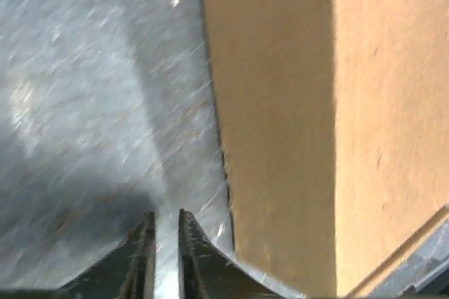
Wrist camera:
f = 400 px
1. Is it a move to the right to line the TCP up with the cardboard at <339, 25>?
yes
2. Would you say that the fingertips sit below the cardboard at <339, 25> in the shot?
yes
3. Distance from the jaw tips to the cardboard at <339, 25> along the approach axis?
1.7 cm
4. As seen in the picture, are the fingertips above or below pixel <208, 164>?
below
